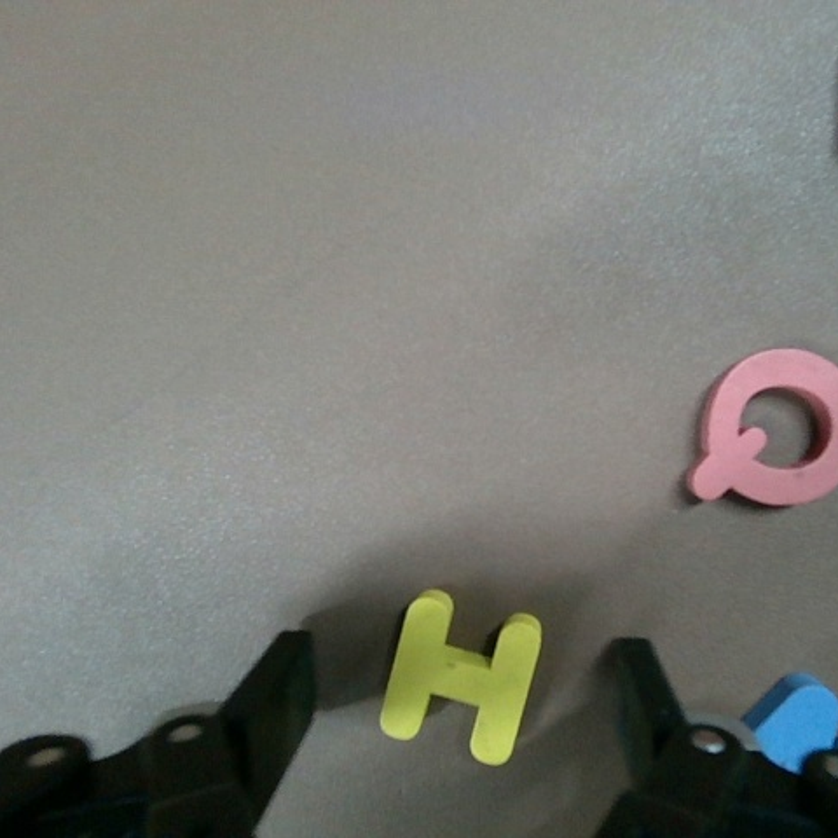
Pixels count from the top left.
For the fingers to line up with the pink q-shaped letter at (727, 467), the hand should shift 0.057 m to the right.
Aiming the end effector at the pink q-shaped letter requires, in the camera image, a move up.
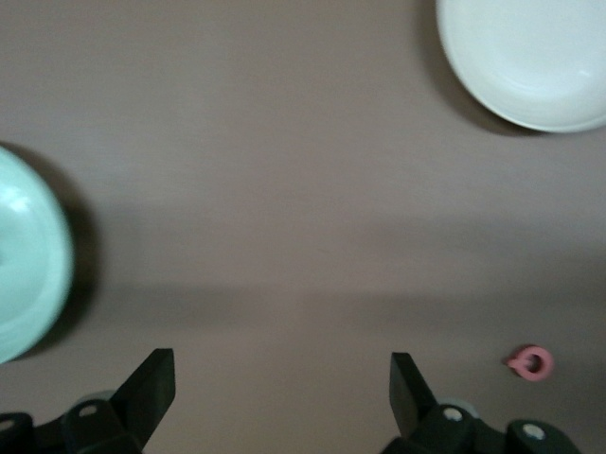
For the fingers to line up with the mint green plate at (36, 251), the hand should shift 0.223 m to the left.
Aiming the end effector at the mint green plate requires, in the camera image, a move up.
